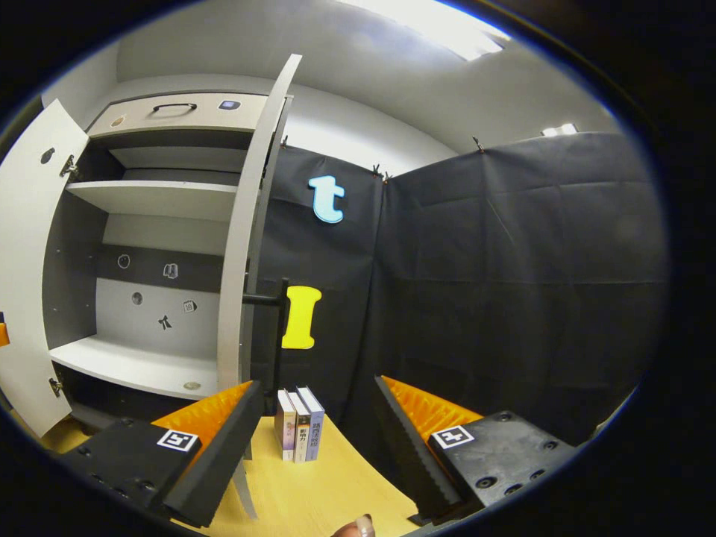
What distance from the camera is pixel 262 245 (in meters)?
0.908

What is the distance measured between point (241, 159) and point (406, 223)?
0.782 m

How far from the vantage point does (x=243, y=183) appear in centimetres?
13.6

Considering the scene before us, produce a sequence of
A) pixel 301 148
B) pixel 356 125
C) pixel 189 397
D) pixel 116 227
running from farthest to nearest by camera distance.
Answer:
pixel 356 125, pixel 301 148, pixel 116 227, pixel 189 397

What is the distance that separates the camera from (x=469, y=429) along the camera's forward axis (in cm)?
6.5

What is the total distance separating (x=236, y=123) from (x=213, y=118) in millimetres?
57

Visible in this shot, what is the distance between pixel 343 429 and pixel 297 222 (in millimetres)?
1258

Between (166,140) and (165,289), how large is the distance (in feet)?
1.498

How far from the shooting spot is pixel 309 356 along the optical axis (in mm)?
983

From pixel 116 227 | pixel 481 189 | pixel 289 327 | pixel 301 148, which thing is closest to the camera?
pixel 116 227

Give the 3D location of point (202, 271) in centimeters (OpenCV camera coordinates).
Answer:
(-42.2, 0.8, 55.1)

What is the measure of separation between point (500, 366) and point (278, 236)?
1018 mm

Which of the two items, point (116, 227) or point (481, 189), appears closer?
point (116, 227)

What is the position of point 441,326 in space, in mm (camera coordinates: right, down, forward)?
(326, 244, 851)

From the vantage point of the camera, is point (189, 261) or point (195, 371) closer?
point (195, 371)

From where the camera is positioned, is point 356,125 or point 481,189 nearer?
point 481,189

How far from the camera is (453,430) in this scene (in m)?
0.067

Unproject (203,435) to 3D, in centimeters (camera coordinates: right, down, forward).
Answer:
(-6.0, 8.1, 5.9)

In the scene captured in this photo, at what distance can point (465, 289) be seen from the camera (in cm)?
81.0

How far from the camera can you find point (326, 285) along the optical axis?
1.033 m

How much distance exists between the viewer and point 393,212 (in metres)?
1.166

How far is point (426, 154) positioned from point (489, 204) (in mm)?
1334

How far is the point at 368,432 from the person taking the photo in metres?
0.930
